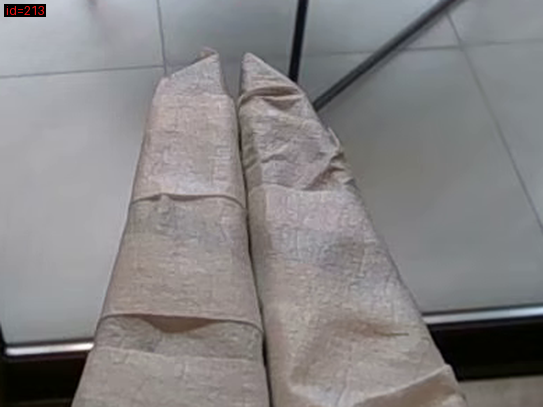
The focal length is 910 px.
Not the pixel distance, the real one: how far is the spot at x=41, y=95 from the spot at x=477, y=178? about 0.68 m
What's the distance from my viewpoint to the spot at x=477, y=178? about 1.39 m
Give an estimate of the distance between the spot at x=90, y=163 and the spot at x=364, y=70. about 0.47 m
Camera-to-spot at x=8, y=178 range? about 1.34 m
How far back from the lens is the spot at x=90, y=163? about 1.36 m
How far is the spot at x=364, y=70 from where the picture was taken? about 1.50 m
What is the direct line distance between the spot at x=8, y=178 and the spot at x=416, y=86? about 0.66 m
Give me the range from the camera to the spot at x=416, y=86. about 1.49 m
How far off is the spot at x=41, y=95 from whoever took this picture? about 1.44 m
